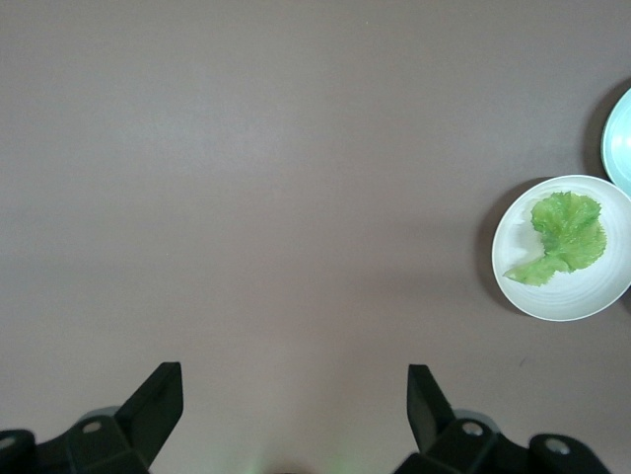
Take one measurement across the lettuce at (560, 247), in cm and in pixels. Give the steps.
True span ≈ 14.3 cm
Edges: (544, 284), (583, 196)
Span in the image = sqrt((583 - 544)^2 + (284 - 196)^2) = 96 px
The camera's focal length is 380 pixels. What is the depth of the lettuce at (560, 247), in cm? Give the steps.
Depth = focal length * true span / span in the image = 380 * 14.3 / 96 = 56.6 cm
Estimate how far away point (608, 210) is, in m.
0.567
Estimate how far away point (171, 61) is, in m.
0.575
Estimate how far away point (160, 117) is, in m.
0.590
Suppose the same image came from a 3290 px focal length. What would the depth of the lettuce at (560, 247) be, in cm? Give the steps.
Depth = focal length * true span / span in the image = 3290 * 14.3 / 96 = 490.1 cm
